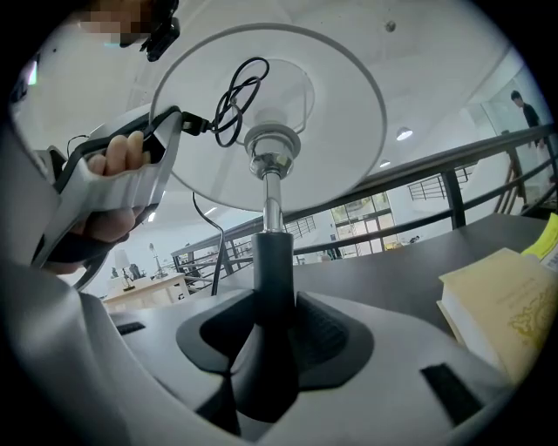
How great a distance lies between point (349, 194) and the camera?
49.9 cm

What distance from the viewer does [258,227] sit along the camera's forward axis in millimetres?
789
